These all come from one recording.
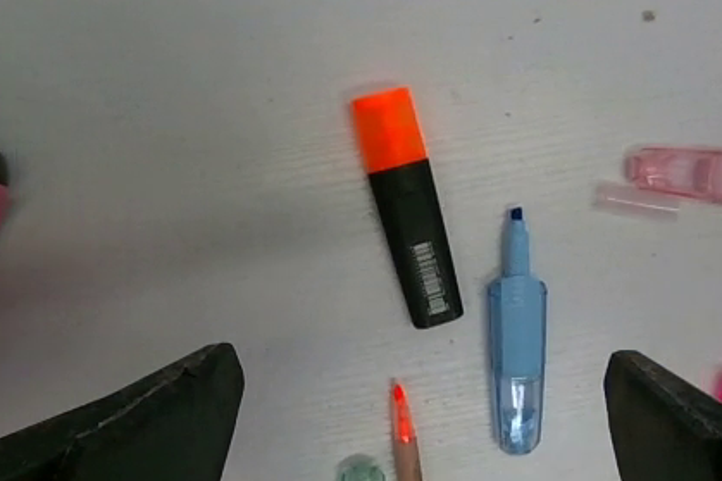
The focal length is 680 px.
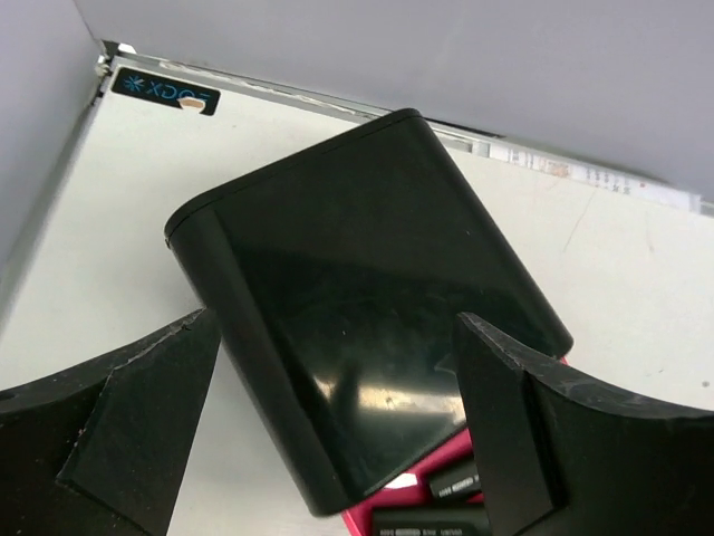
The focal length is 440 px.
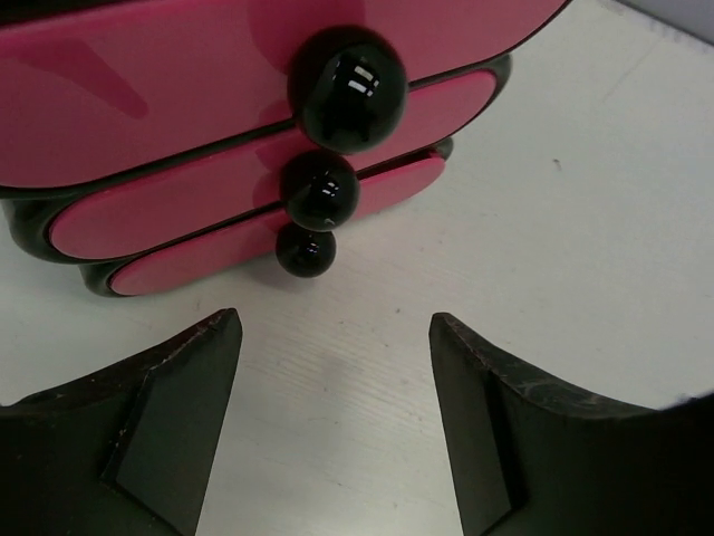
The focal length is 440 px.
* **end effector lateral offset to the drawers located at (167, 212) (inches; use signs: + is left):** 2.3
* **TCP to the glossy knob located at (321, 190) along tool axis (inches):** 1.5
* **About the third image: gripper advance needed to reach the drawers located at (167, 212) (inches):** 1.2
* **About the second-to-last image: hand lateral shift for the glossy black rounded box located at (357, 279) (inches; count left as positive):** -0.4
